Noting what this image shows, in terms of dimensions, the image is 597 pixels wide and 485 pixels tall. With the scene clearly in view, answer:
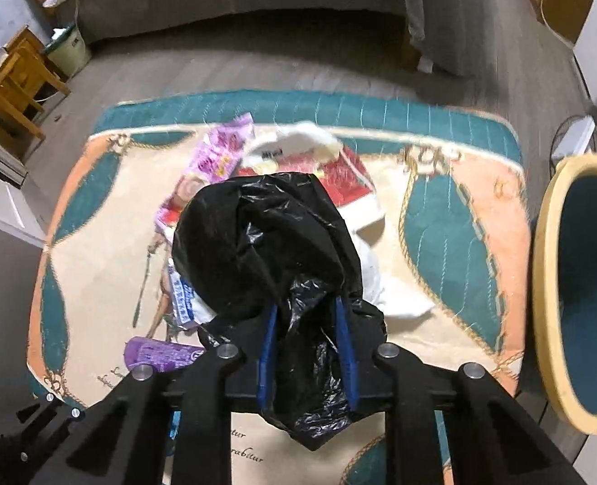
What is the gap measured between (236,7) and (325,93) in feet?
2.01

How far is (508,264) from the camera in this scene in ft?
0.52

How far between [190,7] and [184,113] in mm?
695

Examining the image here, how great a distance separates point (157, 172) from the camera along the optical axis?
24.6cm

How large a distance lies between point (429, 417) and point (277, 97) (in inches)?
10.16

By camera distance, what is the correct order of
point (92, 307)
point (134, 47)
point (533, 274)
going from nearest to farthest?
point (533, 274), point (92, 307), point (134, 47)

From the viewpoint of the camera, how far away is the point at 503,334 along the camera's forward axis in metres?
0.14

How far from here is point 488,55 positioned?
0.52m

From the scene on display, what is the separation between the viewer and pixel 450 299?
0.16 metres

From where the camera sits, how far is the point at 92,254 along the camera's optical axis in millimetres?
235

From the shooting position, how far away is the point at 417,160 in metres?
0.19

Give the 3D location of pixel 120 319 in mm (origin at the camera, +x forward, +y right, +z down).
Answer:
(209, -161, 70)

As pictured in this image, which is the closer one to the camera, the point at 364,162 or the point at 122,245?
the point at 364,162

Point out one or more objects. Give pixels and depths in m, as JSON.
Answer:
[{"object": "thin black plastic bag", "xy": [267, 244], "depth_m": 0.111}]

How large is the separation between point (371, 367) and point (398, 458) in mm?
33

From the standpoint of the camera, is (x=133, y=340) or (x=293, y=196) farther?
(x=133, y=340)

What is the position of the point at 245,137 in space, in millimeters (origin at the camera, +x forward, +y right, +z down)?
(199, -41, -79)

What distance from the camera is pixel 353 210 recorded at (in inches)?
6.95
